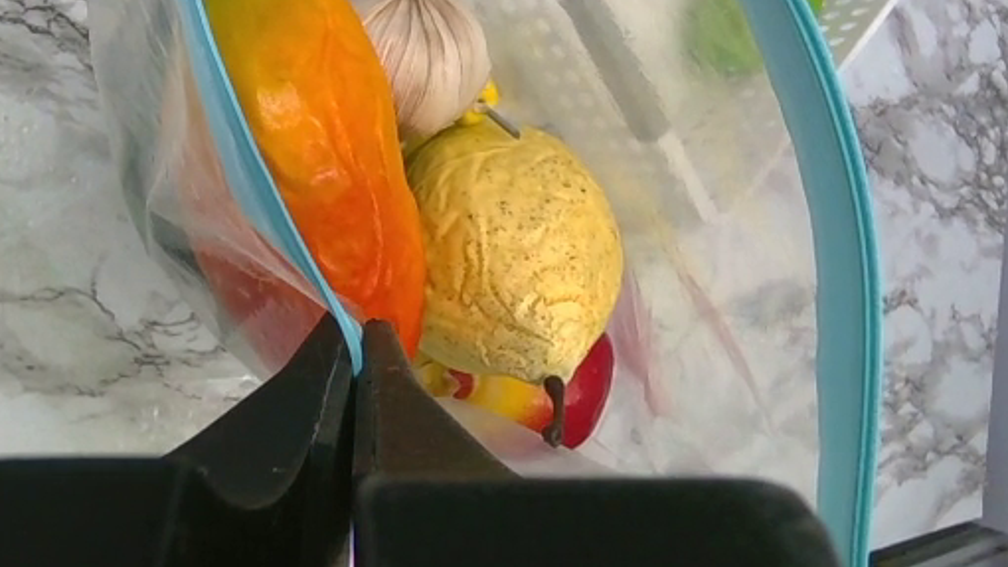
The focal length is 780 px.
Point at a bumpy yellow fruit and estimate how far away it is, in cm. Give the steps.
Location: (522, 236)
Edges: (509, 134), (529, 382)
Apparent size = √((529 − 509)² + (382 − 134)²) = 249 px
True size ≈ 6.9 cm
Distance = focal length × true size / apparent size = 780 × 6.9 / 249 = 21.6 cm
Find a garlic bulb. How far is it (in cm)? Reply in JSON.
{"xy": [425, 34], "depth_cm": 19.6}
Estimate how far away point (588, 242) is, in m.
0.215
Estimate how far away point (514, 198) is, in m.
0.206
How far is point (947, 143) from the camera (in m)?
0.652
